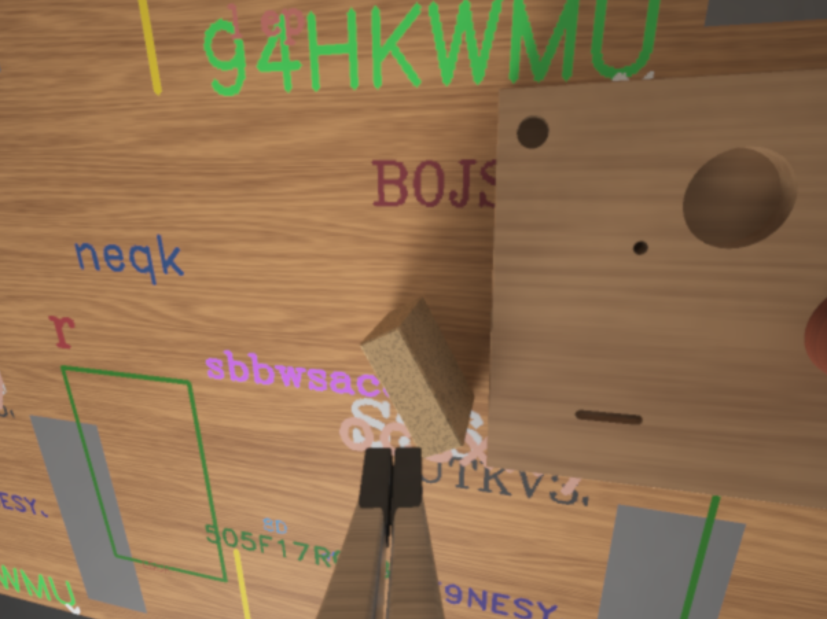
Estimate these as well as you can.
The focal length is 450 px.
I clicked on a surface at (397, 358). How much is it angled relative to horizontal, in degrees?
0
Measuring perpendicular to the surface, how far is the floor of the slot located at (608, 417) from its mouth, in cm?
0.4
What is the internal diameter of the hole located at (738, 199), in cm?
3.1
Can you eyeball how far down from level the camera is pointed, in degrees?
68
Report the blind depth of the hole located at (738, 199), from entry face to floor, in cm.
1.0
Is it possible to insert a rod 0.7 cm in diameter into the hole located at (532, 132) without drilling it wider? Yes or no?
Yes
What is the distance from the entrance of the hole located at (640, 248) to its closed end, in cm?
0.8
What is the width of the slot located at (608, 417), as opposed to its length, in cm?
0.4
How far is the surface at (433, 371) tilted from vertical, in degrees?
0
